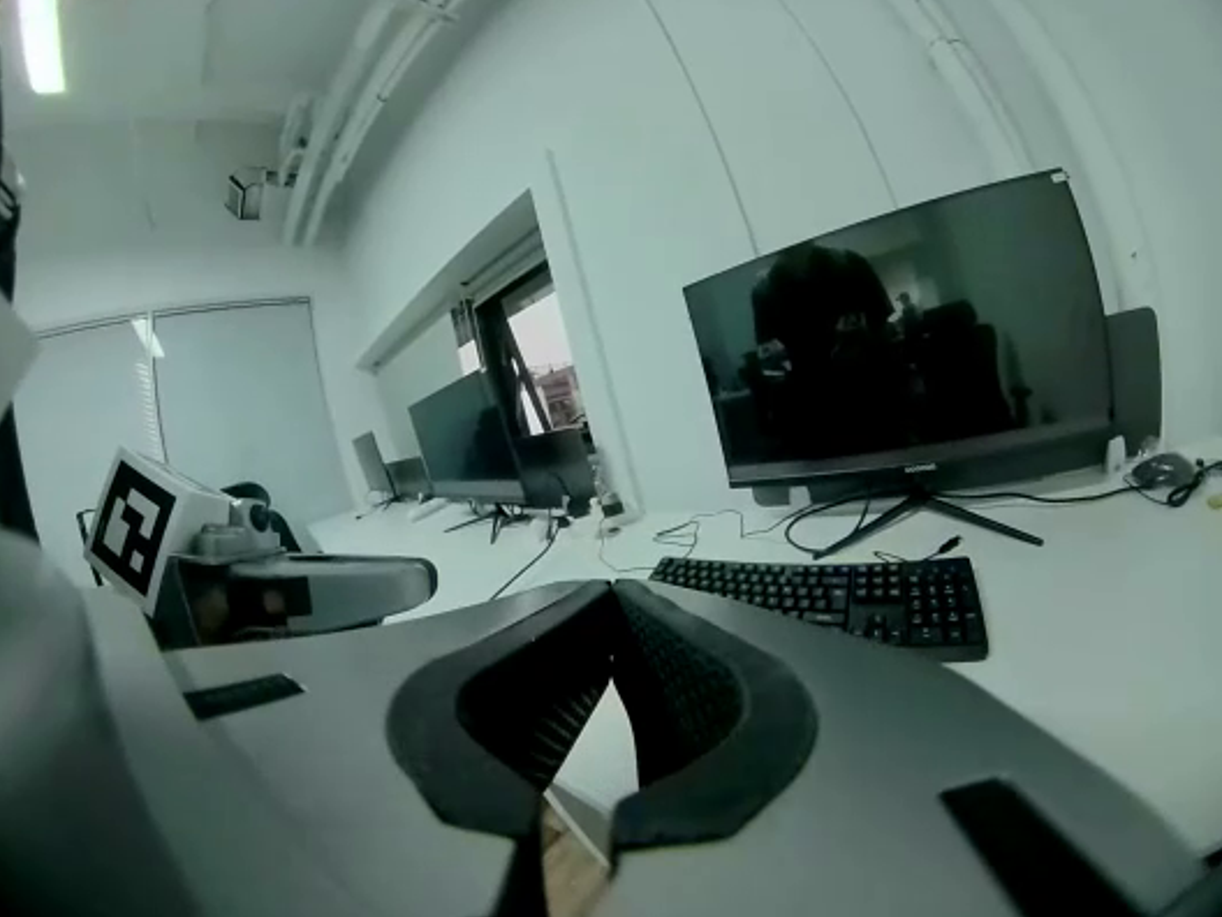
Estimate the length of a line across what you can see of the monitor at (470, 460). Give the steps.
Physical span: about 35.9 cm
Edge pixels: (446, 388), (484, 500)
Apparent span = sqrt((484 - 446)^2 + (500 - 388)^2) = 118 px
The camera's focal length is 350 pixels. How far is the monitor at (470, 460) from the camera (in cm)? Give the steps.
Distance = focal length * physical span / apparent span = 350 * 35.9 / 118 = 106.5 cm
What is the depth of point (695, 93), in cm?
68.1
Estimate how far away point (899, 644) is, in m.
0.25
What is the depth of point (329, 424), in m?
2.19
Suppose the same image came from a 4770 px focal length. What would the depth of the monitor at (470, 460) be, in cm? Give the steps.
Distance = focal length * physical span / apparent span = 4770 * 35.9 / 118 = 1451.2 cm
